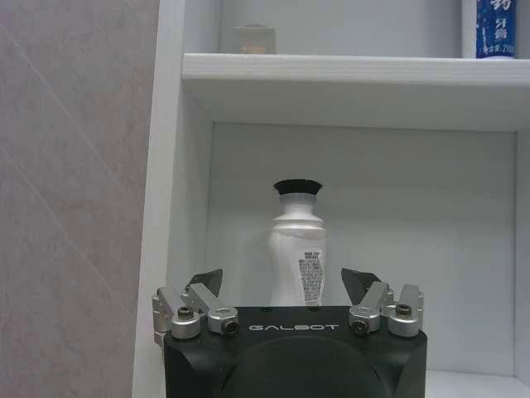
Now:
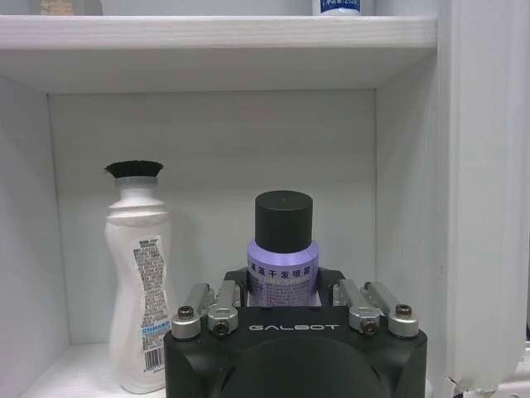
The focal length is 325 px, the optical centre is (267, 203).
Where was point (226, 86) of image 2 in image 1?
[373, 123]
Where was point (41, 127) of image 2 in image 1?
[206, 148]
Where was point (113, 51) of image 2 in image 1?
[310, 83]
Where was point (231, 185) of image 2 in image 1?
[365, 215]
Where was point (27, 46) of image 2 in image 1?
[245, 77]
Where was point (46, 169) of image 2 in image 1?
[204, 185]
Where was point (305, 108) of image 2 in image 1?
[443, 148]
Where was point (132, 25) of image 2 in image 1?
[332, 62]
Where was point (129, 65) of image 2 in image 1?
[310, 97]
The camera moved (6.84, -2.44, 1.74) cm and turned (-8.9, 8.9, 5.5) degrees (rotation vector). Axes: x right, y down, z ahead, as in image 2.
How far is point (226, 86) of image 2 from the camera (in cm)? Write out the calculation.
In image 1: (373, 123)
Lens distortion: small
Corrected for the turn = (373, 123) rotated by (8.9, -8.9, -5.5) degrees = (313, 63)
Disparity in x = 313 − 226 = 87 px
Pixels from centre = 313 − 267 = 46 px
Depth = (focal length × move right − pixels from centre × move ahead) ÷ disparity = (325 × 6.84 − 46 × 1.74) ÷ 87 = (2223 − 80.04) ÷ 87 = 2142.96 ÷ 87 = 24.6 cm
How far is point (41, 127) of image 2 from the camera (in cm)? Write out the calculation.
In image 1: (206, 148)
Lens distortion: small
Corrected for the turn = (206, 148) rotated by (8.9, -8.9, -5.5) degrees = (140, 100)
Disparity in x = 140 − 41 = 99 px
Pixels from centre = 140 − 267 = -127 px
Depth = (focal length × move right − pixels from centre × move ahead) ÷ disparity = (325 × 6.84 − (-127) × 1.74) ÷ 99 = (2223 − (-220.98)) ÷ 99 = 2443.98 ÷ 99 = 24.7 cm
